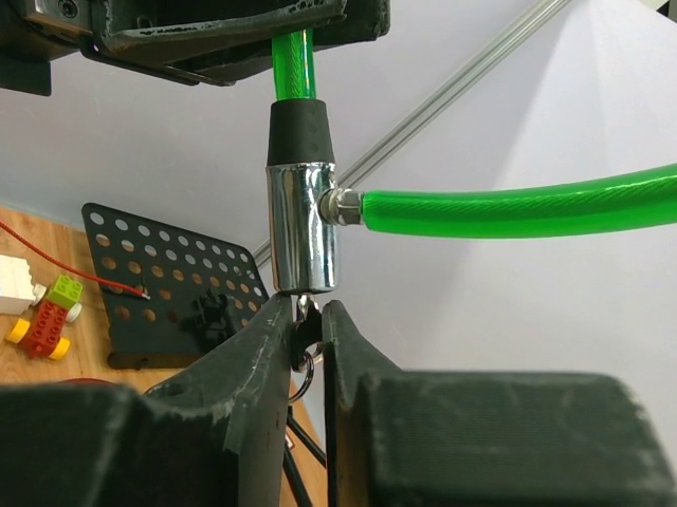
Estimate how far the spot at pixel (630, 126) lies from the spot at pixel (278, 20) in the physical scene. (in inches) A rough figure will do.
~32in
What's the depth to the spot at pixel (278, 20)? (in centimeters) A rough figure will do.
~13cm
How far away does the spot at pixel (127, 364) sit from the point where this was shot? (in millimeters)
~604mm
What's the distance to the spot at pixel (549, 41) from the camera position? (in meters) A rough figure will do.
~0.87m
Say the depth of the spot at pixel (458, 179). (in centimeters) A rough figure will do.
~89cm
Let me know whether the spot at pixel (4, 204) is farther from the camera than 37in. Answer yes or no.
no
